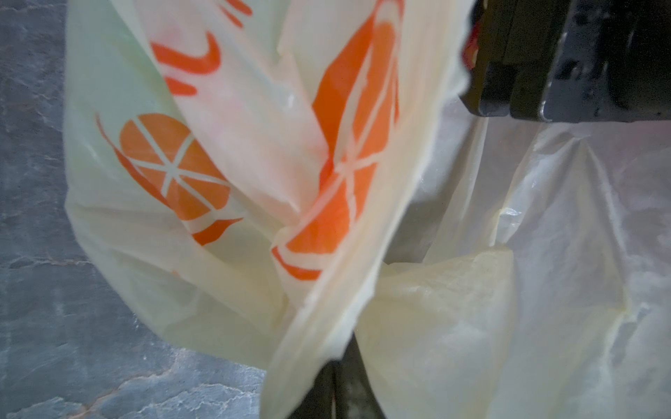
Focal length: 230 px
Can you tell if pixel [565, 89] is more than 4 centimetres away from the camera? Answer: yes
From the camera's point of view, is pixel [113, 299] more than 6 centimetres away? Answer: yes
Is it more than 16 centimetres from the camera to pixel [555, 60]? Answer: no
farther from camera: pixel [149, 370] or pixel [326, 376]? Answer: pixel [149, 370]
